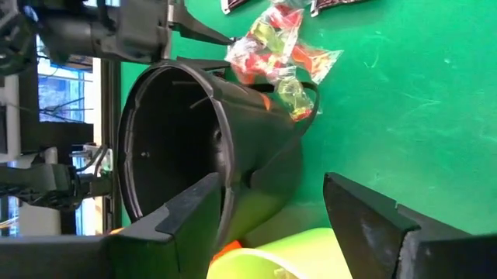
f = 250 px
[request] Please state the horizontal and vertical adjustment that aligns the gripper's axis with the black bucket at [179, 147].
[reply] 4.0 in to the left and 2.5 in down
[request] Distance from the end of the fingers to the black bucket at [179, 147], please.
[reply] 9.0 in
